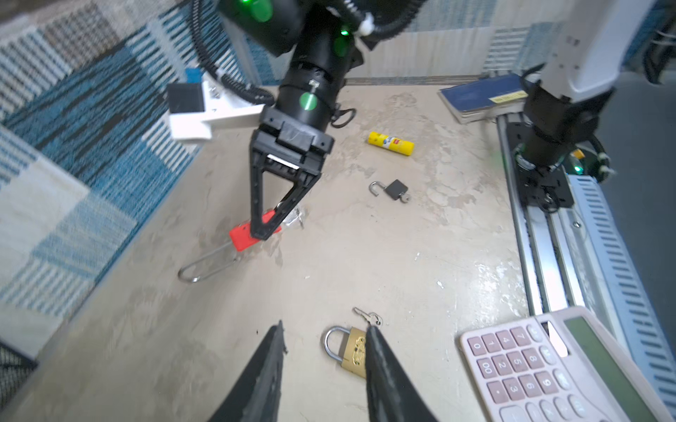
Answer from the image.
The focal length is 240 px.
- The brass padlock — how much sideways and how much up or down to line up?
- right: 4.0 cm and down: 21.7 cm
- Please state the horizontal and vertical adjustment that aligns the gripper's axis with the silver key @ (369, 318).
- right: 6.8 cm and down: 20.2 cm
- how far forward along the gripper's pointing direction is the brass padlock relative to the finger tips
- around 12.4 cm
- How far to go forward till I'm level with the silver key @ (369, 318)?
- around 17.2 cm
